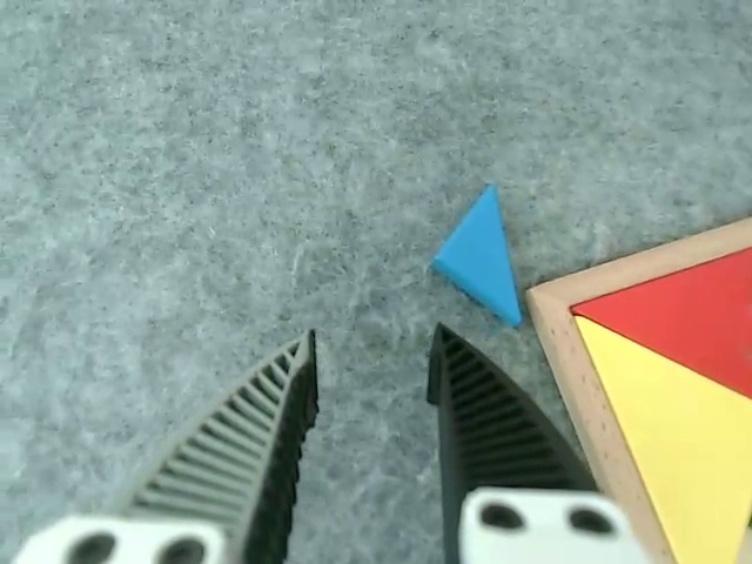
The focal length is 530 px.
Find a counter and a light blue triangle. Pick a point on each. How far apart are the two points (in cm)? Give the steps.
Counter: at (175, 165), depth ≈ 16.9 cm
Light blue triangle: at (478, 252), depth ≈ 16.4 cm
Difference across the image ≈ 9.9 cm
Depth difference = 16.9 - 16.4 = 0.5 cm
Straight-line distance = √(difference across the image² + depth difference²) = √(9.9² + 0.5²) = 9.9 cm
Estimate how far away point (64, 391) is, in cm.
14.7
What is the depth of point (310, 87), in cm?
18.3
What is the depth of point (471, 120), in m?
0.19
